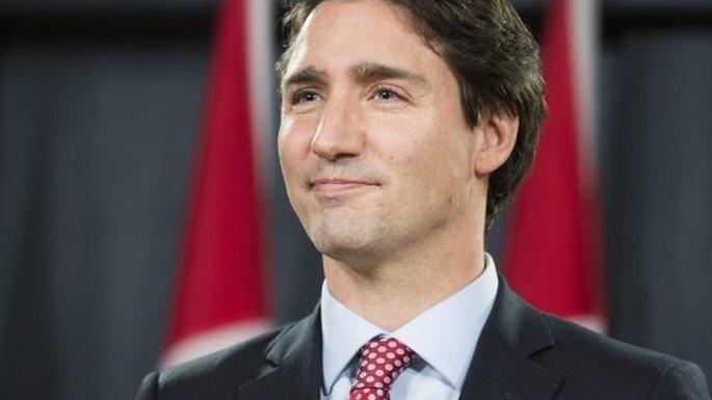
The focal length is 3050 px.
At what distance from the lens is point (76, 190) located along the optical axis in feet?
20.6

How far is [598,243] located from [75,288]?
120 centimetres

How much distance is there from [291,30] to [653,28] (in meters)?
2.88

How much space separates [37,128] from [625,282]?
1263 millimetres

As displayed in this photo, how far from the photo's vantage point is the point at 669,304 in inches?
238

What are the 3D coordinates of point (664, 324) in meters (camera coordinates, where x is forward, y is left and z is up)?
(6.04, -0.61, -0.25)

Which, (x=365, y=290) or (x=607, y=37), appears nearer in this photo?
(x=365, y=290)

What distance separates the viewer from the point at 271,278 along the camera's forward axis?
5729 millimetres

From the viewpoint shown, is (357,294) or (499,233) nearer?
(357,294)

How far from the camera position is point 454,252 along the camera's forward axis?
10.2ft

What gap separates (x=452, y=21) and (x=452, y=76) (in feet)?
0.19

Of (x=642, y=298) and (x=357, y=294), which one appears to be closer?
(x=357, y=294)

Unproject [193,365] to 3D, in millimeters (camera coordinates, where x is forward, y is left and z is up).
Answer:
(3299, 175, -178)

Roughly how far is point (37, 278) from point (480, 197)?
3097 mm

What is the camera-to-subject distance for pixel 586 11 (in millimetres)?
5667

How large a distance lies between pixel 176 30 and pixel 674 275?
45.4 inches

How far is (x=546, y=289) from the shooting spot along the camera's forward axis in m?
5.51

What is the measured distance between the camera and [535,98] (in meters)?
3.41

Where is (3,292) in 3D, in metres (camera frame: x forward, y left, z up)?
(6.25, 0.72, -0.19)

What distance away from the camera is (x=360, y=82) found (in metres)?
3.00

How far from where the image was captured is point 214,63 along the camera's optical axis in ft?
19.0
